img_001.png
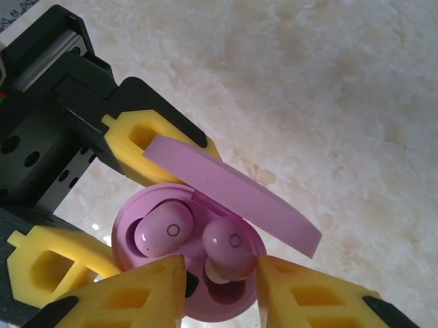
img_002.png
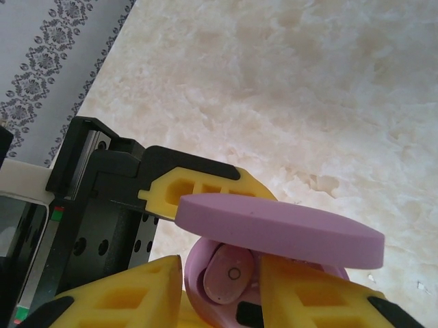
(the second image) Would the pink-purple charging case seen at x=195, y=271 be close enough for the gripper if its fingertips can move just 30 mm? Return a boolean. true
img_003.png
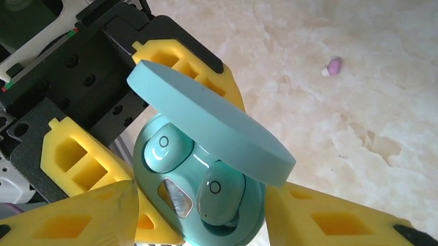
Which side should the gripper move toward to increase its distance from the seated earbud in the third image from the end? right
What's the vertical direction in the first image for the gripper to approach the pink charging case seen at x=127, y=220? up
